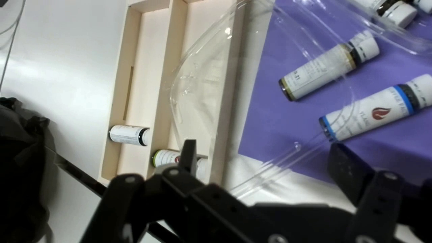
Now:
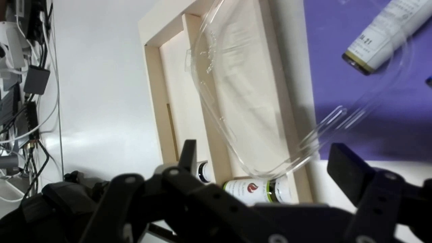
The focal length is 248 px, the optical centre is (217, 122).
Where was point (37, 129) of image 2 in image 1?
out of view
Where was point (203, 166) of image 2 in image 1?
[145, 131]
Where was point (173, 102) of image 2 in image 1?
[138, 67]
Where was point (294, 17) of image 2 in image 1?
[259, 37]
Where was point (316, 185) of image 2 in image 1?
[228, 173]
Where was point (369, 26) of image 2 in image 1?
[303, 66]
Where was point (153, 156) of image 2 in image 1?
[102, 108]
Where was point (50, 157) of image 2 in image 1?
out of view
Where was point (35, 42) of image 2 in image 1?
out of view
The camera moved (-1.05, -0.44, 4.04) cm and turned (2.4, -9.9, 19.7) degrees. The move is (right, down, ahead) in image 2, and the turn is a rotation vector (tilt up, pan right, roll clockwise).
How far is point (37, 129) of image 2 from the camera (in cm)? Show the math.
Match in image 1: out of view, so can't triangulate
Depth by eye ≈ 81.5 cm
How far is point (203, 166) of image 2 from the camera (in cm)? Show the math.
Match in image 1: (145, 131)
Lens distortion: small
Corrected for the turn = (145, 131) rotated by (-2.4, 9.9, -19.7) degrees = (197, 157)
Shift in y = 157 − 166 = -9 px, too small to triangulate
Depth by eye ≈ 27.6 cm
